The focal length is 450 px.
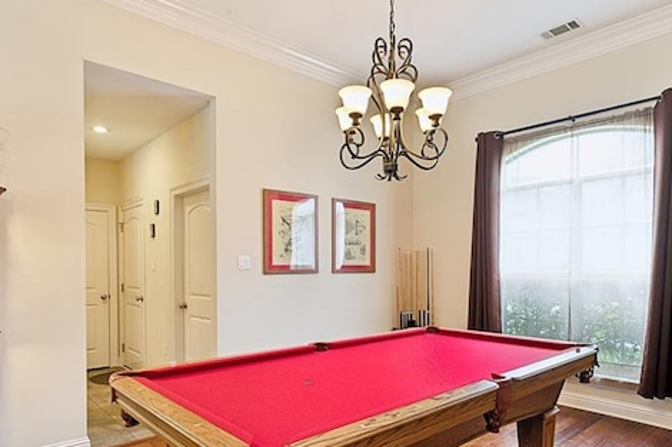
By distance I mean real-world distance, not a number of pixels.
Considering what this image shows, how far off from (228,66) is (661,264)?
3.79 metres

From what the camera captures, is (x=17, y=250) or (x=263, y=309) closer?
(x=17, y=250)

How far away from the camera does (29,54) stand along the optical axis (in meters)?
2.97

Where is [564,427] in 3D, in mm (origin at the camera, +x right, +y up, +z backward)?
(1808, -1621, -3402)

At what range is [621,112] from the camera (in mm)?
3711

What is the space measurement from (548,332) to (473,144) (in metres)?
2.05

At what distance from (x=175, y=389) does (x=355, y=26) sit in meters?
3.11

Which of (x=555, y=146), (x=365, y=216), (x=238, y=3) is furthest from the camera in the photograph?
(x=365, y=216)

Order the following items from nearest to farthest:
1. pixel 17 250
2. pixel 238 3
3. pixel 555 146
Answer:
pixel 17 250
pixel 238 3
pixel 555 146

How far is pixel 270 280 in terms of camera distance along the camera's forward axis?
404cm

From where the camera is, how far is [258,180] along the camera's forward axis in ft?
13.2

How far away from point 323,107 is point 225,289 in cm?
205

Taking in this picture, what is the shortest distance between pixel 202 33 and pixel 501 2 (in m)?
2.33

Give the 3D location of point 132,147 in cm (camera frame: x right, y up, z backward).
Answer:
(-245, 90, -559)

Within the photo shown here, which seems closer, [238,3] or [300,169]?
[238,3]

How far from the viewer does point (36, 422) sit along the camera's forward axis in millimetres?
2857

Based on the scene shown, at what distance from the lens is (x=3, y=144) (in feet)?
9.35

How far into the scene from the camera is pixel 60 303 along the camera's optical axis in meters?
2.99

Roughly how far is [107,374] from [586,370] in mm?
5265

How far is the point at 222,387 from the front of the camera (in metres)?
1.87

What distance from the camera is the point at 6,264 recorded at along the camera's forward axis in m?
2.83

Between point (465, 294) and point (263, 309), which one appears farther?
point (465, 294)

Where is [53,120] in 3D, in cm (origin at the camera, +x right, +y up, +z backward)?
(-182, 66, -302)
